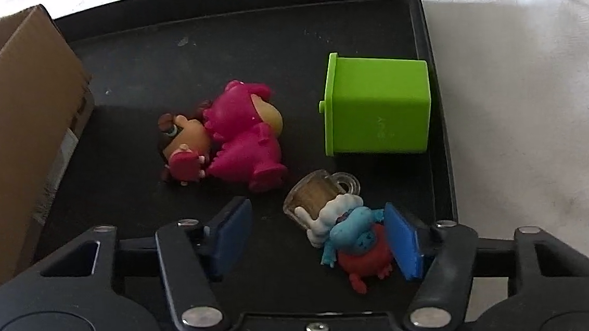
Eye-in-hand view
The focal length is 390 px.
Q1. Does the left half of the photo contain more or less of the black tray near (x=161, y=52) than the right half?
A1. more

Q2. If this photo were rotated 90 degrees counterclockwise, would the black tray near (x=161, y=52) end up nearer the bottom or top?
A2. bottom

